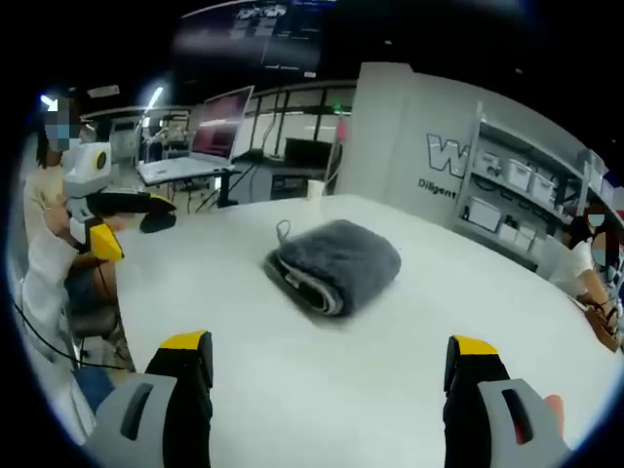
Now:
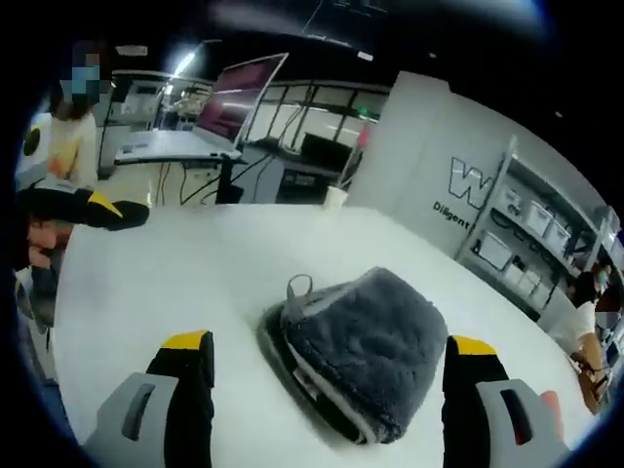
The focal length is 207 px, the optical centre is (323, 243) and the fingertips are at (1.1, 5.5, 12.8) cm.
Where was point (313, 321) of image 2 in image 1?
[291, 244]
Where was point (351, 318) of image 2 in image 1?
[318, 243]
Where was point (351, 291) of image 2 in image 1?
[317, 230]
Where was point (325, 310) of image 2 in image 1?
[299, 239]
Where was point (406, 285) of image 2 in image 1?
[361, 227]
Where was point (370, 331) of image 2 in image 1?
[332, 249]
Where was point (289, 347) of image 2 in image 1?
[281, 263]
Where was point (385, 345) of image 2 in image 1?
[342, 255]
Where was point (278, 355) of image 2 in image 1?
[277, 271]
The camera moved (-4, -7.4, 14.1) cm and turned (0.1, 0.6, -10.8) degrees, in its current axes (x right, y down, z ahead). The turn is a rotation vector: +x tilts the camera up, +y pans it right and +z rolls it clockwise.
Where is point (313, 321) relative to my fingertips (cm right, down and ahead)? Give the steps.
Same point in image 1: (291, 244)
Lens distortion: small
Corrected for the turn = (291, 244) rotated by (-0.1, -0.6, 10.8) degrees = (289, 238)
Disparity in y = 238 - 321 = -83 px
Pixels from centre = 238 - 243 = -5 px
Depth = (focal length * move down - pixels from centre * move ahead) / disparity = (207 * (-7.4) - (-5) * 14.1) / (-83) = (-1531.8 - (-70.5)) / (-83) = -1461.3 / (-83) = 17.6 cm
Right of the camera: about -0.9 cm
Down from the camera: about 7.0 cm
From the fingertips = (right, down, depth) - fingertips = (-0.9, 7.0, 17.6) - (1.1, 5.5, 12.8) = (-2.0, 1.5, 4.8) cm
Would the fingertips close on that exact spot? no
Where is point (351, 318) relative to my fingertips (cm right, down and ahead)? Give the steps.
Same point in image 1: (318, 243)
Lens distortion: small
Corrected for the turn = (318, 243) rotated by (-0.1, -0.6, 10.8) degrees = (316, 242)
Disparity in y = 242 - 318 = -76 px
Pixels from centre = 242 - 243 = -1 px
Depth = (focal length * move down - pixels from centre * move ahead) / disparity = (207 * (-7.4) - (-1) * 14.1) / (-76) = (-1531.8 - (-14.1)) / (-76) = -1517.7 / (-76) = 20.0 cm
Right of the camera: about 2.8 cm
Down from the camera: about 7.7 cm
From the fingertips = (right, down, depth) - fingertips = (2.8, 7.7, 20.0) - (1.1, 5.5, 12.8) = (1.7, 2.2, 7.2) cm
Would the fingertips close on that exact spot? no
